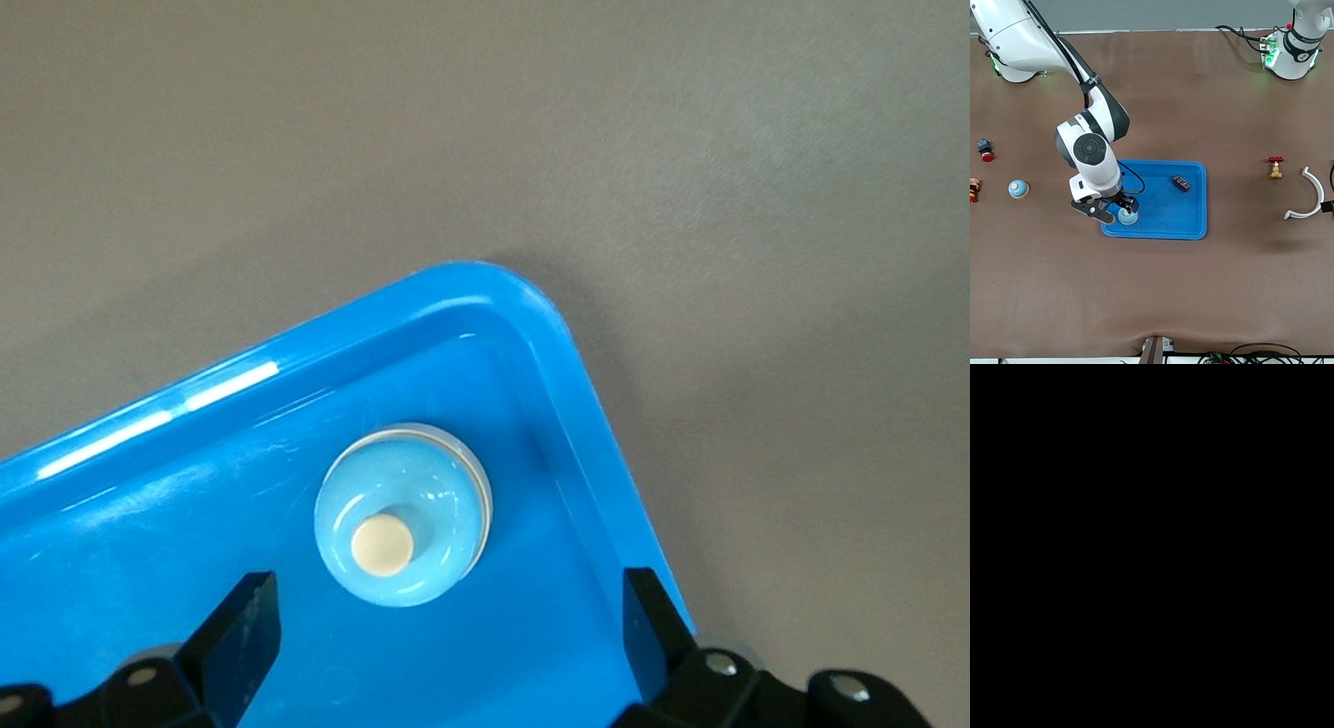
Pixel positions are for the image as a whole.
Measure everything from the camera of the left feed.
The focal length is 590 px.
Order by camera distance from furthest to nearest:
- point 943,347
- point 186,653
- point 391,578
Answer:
point 943,347 → point 391,578 → point 186,653

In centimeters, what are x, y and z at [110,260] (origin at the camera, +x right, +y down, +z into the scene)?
(-14.9, -4.2, 22.9)

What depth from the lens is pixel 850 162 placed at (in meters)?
0.208

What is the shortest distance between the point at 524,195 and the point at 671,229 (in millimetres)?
55

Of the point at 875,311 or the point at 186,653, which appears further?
the point at 875,311

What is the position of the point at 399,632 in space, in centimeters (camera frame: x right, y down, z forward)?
(-3.5, 10.5, 23.0)

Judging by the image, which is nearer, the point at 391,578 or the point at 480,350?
the point at 391,578

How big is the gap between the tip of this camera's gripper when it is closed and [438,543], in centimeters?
2.8

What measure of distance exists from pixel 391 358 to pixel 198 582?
0.403 feet

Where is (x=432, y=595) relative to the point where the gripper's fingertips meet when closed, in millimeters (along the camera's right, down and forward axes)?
(-8, 17, 33)

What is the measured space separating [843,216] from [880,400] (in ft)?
0.225

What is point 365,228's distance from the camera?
221mm

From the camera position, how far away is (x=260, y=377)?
0.193 meters

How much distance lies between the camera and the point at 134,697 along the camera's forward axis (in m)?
0.097

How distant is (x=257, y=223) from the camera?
0.224 m

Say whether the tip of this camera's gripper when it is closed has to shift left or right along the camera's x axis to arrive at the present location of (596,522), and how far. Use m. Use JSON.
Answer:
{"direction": "right", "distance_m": 0.047}

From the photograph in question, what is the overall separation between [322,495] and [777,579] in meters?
0.173

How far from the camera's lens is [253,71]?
8.65 inches

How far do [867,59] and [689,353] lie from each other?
12.0 centimetres

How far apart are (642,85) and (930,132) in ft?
0.337

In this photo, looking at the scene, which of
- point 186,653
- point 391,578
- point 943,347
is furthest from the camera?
point 943,347

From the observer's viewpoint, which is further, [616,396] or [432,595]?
[616,396]

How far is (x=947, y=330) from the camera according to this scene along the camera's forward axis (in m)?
0.211

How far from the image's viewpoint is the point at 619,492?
0.190 meters

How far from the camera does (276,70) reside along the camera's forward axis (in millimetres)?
219

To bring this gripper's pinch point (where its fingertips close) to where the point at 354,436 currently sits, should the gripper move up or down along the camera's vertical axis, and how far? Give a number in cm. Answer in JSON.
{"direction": "up", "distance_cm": 3.3}

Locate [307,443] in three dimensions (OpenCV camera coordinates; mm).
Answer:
(-70, 30, 227)
